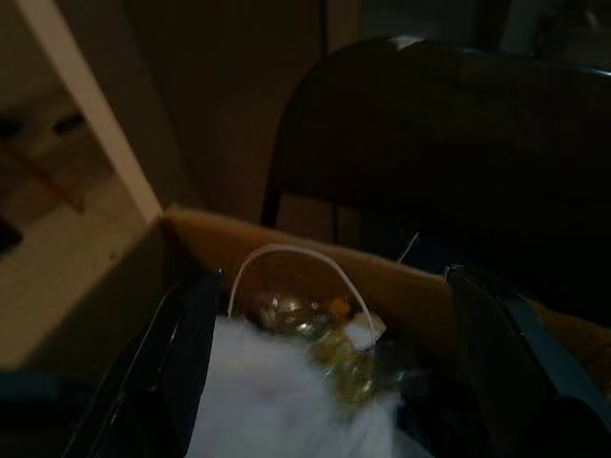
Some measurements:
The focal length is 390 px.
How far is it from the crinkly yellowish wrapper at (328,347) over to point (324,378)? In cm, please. Approx. 3.2 centimetres.
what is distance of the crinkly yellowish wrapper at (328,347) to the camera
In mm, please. Approx. 341 millimetres.
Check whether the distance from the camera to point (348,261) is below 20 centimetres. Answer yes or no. No.
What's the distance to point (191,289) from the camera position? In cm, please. Approx. 9.1 centimetres.
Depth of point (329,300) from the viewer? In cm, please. Approx. 38.9 centimetres.
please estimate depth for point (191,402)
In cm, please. Approx. 8.1 centimetres.
